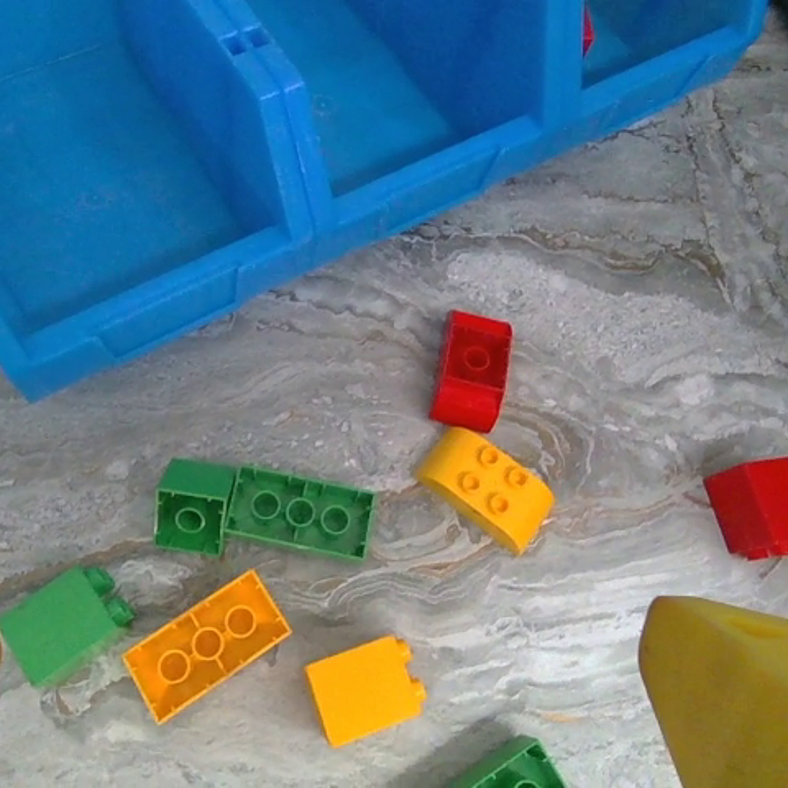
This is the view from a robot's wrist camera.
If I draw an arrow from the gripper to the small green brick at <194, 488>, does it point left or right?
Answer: left
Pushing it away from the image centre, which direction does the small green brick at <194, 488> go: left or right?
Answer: left
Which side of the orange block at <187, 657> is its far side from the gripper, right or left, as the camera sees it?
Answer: left
